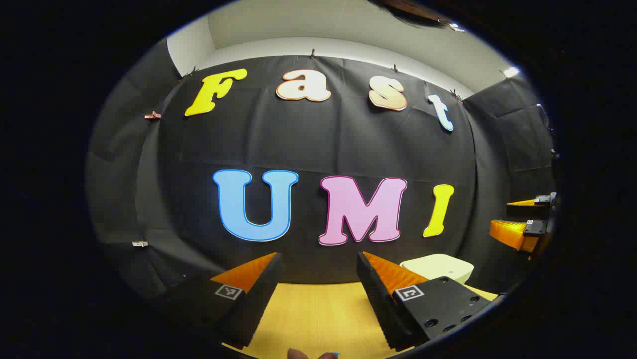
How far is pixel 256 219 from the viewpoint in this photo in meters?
0.542

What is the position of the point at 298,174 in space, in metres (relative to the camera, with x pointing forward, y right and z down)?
(0.566, -0.073, -0.038)

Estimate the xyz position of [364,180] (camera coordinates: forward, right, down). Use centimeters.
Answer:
(58.9, 17.1, -1.2)

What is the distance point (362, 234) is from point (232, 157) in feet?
1.983

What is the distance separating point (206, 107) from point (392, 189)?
0.922 m

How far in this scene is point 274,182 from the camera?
21.45 inches

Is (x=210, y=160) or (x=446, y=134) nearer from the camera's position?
(x=210, y=160)

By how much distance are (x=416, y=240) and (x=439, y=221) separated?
0.550ft

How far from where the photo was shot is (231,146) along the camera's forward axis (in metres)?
0.530

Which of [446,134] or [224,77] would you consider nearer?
[224,77]

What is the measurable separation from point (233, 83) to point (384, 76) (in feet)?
2.521

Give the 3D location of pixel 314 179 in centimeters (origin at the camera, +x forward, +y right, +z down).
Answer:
(57.2, -1.6, -1.6)

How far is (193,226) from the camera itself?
50.6cm

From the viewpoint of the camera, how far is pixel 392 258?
597mm

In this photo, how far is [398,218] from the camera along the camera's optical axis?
0.591m

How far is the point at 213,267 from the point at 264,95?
3.013ft

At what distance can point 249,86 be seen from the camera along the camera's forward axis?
545 millimetres

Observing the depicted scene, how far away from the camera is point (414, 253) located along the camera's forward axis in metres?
0.595

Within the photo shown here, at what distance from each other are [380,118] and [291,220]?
594 mm

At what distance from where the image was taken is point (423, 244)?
59.7 cm
